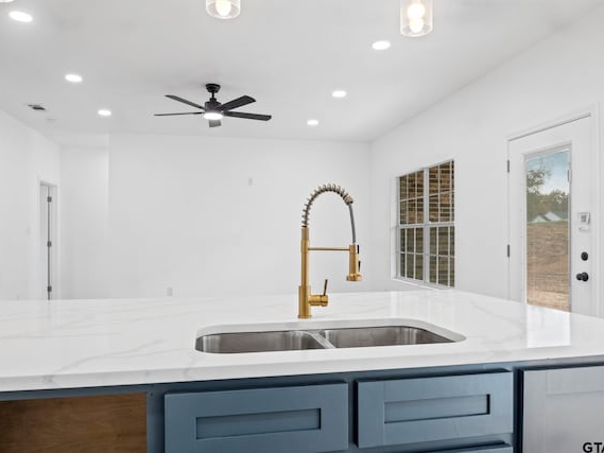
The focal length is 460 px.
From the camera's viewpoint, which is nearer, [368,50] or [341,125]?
[368,50]

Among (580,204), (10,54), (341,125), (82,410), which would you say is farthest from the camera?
(341,125)

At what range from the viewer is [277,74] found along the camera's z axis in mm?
4132

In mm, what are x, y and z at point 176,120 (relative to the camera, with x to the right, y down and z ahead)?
(-1553, -1316, 5749)

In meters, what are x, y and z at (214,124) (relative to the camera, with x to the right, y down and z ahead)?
(-0.86, -1.01, 4.58)

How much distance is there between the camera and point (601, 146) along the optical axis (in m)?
2.88

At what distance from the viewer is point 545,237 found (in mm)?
3442

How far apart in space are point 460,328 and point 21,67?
416 cm

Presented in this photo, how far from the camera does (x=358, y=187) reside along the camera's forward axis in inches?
281

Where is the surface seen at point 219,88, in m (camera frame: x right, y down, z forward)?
(-0.79, -1.32, 4.43)

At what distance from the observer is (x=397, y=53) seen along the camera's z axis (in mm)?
3612

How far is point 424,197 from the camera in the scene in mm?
5469

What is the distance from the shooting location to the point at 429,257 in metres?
5.40

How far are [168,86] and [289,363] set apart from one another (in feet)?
13.2

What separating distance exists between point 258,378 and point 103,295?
703 cm

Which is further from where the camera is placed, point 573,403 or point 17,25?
point 17,25

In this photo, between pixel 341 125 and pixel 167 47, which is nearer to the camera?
pixel 167 47

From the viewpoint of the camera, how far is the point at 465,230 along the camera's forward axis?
448cm

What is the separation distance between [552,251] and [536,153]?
0.75 metres

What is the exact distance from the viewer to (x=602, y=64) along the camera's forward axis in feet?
9.44

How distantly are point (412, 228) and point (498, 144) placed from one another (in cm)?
208

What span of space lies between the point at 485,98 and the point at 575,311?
6.49ft

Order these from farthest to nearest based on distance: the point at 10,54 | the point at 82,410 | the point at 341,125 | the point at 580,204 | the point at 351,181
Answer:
the point at 351,181 → the point at 341,125 → the point at 10,54 → the point at 580,204 → the point at 82,410
